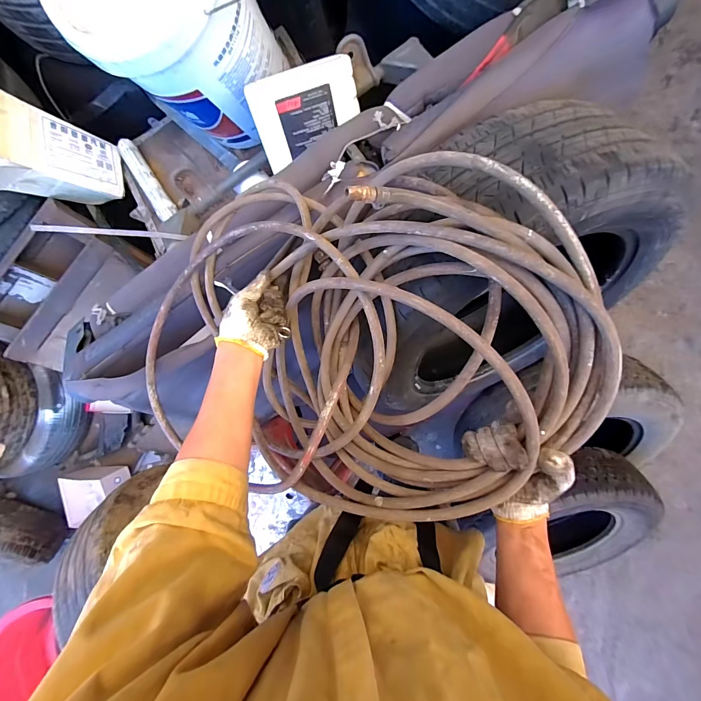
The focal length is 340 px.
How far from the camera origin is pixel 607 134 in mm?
433

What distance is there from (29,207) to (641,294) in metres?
2.085

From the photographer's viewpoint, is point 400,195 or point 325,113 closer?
point 400,195

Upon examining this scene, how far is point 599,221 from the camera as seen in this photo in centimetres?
44.4

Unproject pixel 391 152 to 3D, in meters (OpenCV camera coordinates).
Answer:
(0.064, -0.307, 0.532)

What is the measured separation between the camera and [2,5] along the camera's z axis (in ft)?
2.462

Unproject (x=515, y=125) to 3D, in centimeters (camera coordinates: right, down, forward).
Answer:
(21.9, -29.9, 45.7)

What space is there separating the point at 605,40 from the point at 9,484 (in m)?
3.006

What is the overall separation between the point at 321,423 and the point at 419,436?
3.628 feet

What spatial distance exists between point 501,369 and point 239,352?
0.303 meters

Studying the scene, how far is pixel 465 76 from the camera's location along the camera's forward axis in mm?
591

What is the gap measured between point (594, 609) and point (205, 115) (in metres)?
2.026

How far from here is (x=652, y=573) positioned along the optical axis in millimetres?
1272

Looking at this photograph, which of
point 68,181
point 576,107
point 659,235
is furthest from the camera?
point 68,181

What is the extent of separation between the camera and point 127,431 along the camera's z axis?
5.377ft

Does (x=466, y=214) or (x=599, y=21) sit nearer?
(x=466, y=214)

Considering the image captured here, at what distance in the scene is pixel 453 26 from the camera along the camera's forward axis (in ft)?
2.413

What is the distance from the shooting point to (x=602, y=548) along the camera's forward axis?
112.6 centimetres

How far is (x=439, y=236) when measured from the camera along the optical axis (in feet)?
1.239

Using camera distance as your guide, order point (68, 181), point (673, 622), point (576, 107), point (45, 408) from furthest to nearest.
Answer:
point (45, 408) > point (673, 622) > point (68, 181) > point (576, 107)

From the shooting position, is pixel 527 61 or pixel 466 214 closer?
pixel 466 214

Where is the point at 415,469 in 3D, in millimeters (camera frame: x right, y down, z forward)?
(84, 153, 441)

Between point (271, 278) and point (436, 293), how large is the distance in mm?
243
